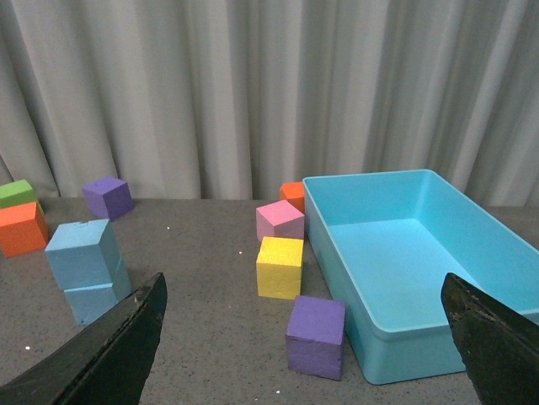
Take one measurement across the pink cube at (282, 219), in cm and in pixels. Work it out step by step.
True size: about 7.9 cm
Endpoints: (256, 221), (304, 218)
Size in pixels = sqrt((304 - 256)^2 + (221 - 218)^2) = 48 px
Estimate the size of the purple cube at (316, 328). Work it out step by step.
True size: about 7.9 cm
Endpoints: (311, 373), (321, 299)
Size in pixels = sqrt((321 - 311)^2 + (373 - 299)^2) = 75 px
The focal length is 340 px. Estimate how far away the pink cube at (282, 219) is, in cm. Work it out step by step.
Distance = focal length * true size / size in pixels = 340 * 7.9 / 48 = 56.0 cm
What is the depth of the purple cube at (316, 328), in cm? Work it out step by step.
Distance = focal length * true size / size in pixels = 340 * 7.9 / 75 = 35.8 cm
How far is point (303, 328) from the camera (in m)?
0.347
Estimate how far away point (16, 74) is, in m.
0.616
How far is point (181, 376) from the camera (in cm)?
36.6
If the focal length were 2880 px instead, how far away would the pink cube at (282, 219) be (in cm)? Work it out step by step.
Distance = focal length * true size / size in pixels = 2880 * 7.9 / 48 = 474.0 cm
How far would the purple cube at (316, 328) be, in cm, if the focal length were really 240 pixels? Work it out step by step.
Distance = focal length * true size / size in pixels = 240 * 7.9 / 75 = 25.3 cm
